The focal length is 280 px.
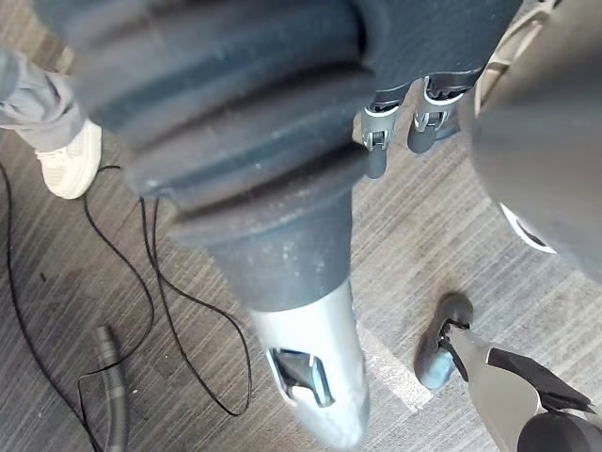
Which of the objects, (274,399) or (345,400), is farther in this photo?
(274,399)

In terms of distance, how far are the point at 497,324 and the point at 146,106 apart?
0.644 m

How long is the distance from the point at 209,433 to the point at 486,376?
631 millimetres

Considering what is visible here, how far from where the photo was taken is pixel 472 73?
0.110 metres

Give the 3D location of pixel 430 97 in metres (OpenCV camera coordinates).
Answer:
(0.066, -0.068, 0.138)

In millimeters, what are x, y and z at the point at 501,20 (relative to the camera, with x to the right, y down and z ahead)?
(61, -64, 82)

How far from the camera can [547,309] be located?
1.651 feet

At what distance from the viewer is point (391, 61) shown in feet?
0.269

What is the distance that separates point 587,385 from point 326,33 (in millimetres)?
762

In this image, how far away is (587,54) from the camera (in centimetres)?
11.3

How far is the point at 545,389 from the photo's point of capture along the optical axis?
0.947 ft

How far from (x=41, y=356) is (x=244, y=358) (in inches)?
21.96

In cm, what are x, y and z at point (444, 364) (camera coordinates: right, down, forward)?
(27.4, 23.3, 52.1)

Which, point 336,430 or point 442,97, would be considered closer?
point 336,430

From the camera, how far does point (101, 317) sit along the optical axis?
68.9 cm

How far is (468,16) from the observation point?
0.075 meters

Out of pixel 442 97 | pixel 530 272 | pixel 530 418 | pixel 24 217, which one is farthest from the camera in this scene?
pixel 24 217

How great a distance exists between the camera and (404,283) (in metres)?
0.547

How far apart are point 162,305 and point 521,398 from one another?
2.191ft

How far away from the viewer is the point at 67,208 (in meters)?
0.687

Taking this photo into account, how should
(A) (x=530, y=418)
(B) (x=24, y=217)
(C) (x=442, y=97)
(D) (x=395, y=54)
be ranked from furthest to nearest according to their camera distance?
1. (B) (x=24, y=217)
2. (A) (x=530, y=418)
3. (C) (x=442, y=97)
4. (D) (x=395, y=54)

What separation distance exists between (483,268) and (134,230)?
2.419ft

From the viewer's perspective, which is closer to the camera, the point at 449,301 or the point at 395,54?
the point at 395,54
